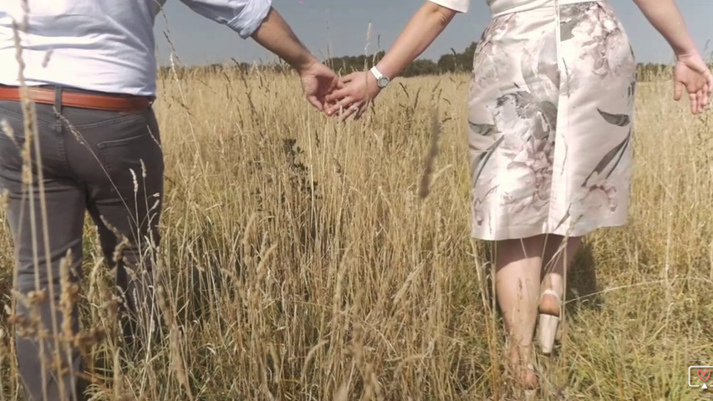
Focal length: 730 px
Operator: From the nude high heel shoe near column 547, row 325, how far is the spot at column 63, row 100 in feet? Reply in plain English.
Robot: They're about 5 feet apart.
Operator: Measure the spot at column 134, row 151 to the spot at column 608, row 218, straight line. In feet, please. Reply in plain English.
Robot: 4 feet or so.
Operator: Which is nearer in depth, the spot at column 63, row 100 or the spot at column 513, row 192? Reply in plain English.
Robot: The spot at column 63, row 100, by the look of it.
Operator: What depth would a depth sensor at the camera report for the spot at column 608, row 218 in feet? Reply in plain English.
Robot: About 6 feet from the camera.
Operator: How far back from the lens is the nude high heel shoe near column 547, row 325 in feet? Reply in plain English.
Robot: Around 7 feet.
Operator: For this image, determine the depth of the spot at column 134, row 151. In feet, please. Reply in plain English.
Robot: Estimated at 6 feet.
